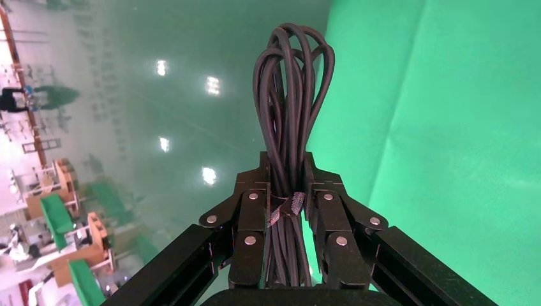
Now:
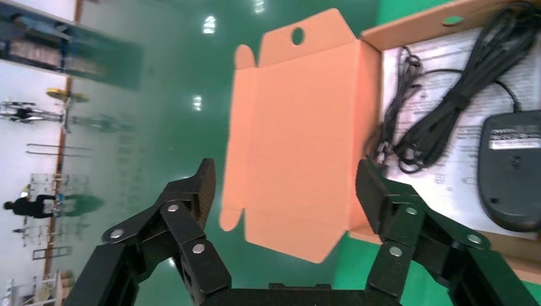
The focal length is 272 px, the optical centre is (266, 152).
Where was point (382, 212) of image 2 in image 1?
on the gripper
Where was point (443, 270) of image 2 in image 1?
on the gripper
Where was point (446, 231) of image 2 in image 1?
on the gripper
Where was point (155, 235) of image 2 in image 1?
on the gripper
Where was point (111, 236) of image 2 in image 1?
on the gripper
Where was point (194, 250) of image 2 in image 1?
on the gripper
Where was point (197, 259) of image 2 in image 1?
on the gripper
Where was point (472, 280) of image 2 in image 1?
on the gripper
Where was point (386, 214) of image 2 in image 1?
on the gripper
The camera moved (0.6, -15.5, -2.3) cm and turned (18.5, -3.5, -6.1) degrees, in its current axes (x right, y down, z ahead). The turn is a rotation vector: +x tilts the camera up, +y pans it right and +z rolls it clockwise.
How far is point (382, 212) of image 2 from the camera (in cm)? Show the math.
Match in image 1: it moves with the camera, so can't triangulate
Estimated depth ≈ 12.8 cm
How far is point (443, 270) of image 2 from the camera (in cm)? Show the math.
Match in image 1: it moves with the camera, so can't triangulate
Estimated depth ≈ 10.7 cm
